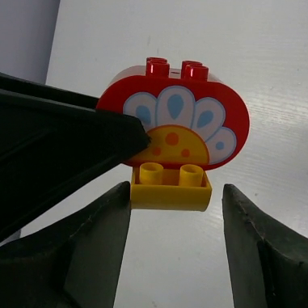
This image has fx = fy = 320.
The yellow brick at pixel (x=171, y=190) or pixel (x=202, y=291), which one's closer? Answer in a sentence.
It's the yellow brick at pixel (x=171, y=190).
Tell me how far into the scene the rounded red brick at pixel (x=174, y=121) sits, measured from the camera. Roughly is fine. Tell me briefly.
Roughly 131 millimeters.
Distance from the rounded red brick at pixel (x=174, y=121) to pixel (x=216, y=301)? Roughly is fine. Tell me briefly.
About 320 millimeters.
Seen from the camera, which is farther off, pixel (x=45, y=56) or pixel (x=209, y=158)? Answer in a sentence.
Pixel (x=45, y=56) sits farther back.
